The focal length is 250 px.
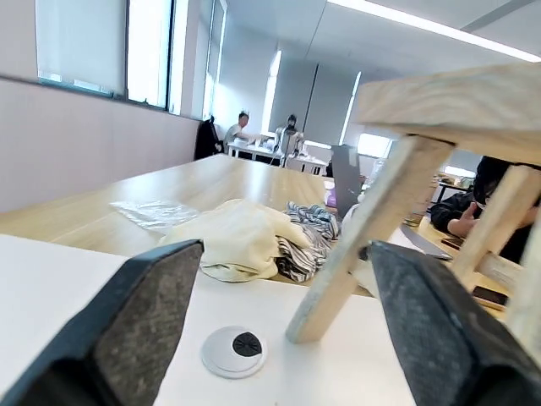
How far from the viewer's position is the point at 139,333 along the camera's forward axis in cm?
6.0

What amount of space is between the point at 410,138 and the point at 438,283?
12.7 centimetres

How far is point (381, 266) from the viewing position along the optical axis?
3.39 inches

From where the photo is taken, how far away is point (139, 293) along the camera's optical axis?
6.0 cm

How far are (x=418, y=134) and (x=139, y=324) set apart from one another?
170mm

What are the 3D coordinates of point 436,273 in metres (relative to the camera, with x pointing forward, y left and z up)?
(0.066, -0.041, -0.013)

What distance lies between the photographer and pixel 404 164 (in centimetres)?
16.5

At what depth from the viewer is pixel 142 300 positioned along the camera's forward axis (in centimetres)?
6.1

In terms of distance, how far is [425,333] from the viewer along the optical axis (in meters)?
0.062

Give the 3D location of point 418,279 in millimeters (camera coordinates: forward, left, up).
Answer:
(66, -36, -15)

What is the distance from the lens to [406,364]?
0.070m

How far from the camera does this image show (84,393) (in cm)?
4.9

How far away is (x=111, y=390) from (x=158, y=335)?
0.017 metres

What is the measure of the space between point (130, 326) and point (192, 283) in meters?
0.033
